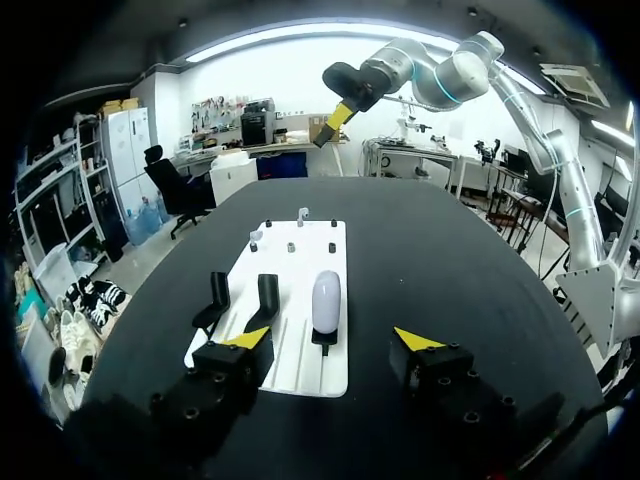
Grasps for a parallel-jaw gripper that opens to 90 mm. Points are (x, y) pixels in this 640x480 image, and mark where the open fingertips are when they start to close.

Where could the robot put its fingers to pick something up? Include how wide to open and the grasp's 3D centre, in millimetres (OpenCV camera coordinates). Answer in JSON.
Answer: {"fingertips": [[301, 314], [352, 314]], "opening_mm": 44, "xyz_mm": [-7, 54, 176]}

